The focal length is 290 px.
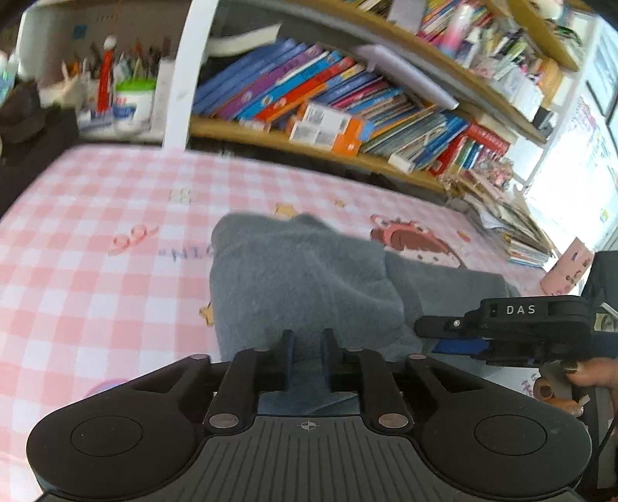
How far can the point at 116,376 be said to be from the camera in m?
0.160

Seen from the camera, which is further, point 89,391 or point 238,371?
point 89,391

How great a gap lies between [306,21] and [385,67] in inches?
9.51

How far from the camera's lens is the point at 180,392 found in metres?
0.070

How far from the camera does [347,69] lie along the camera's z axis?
0.484m

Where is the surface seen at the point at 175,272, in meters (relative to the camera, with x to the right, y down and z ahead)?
(-0.126, 0.005, 0.251)

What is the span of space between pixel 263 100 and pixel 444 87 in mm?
532

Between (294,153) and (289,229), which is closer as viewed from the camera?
(289,229)

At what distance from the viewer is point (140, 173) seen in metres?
0.351

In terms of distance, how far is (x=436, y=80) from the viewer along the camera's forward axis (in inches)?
24.35

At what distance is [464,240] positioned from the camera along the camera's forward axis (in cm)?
55.0

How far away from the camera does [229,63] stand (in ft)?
1.428

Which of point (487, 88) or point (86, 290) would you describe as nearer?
point (86, 290)

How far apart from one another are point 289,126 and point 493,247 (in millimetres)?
540

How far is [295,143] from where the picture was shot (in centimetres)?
50.9

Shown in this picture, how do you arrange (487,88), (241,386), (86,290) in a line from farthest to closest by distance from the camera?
(487,88), (86,290), (241,386)

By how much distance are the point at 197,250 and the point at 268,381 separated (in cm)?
21.9

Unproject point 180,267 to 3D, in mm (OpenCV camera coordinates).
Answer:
(-123, 1, 257)

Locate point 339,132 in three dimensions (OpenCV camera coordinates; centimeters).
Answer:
(5.7, -26.1, 51.7)

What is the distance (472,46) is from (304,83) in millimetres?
381

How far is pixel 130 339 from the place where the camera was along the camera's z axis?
18.6cm

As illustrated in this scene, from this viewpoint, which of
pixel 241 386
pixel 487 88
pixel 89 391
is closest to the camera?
pixel 241 386

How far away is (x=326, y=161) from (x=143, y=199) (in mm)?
404
